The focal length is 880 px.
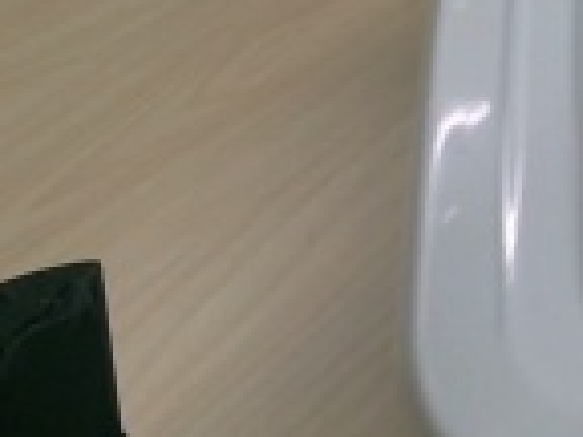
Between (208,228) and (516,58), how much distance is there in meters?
0.159

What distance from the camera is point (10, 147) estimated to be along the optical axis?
1.196 ft

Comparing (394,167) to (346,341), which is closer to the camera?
(346,341)

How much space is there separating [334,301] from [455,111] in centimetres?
13.3

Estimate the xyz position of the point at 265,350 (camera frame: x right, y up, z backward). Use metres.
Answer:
(-0.008, -0.045, -0.306)

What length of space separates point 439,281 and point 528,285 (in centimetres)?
1.9

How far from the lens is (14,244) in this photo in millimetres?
338

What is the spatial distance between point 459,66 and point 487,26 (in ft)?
0.049

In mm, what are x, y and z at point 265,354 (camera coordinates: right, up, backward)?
(-8, -47, -306)

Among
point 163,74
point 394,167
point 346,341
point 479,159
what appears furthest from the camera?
point 163,74

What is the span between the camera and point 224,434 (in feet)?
0.952

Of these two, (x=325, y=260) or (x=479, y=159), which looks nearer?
(x=479, y=159)

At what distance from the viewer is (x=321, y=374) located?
300 millimetres

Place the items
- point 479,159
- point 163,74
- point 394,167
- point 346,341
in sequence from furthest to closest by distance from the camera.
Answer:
point 163,74 > point 394,167 > point 346,341 > point 479,159

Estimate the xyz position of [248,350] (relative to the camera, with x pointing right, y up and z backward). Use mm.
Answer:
(-14, -45, -307)

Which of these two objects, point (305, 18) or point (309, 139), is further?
point (305, 18)

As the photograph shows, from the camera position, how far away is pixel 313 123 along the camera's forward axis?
1.186ft

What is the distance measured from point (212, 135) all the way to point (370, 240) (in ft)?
0.263

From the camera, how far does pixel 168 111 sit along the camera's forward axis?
37.0cm

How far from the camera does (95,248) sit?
1.100 feet

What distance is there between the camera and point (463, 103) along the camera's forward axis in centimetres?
19.7

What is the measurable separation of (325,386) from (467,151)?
13.1 cm

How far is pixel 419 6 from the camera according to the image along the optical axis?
0.397m
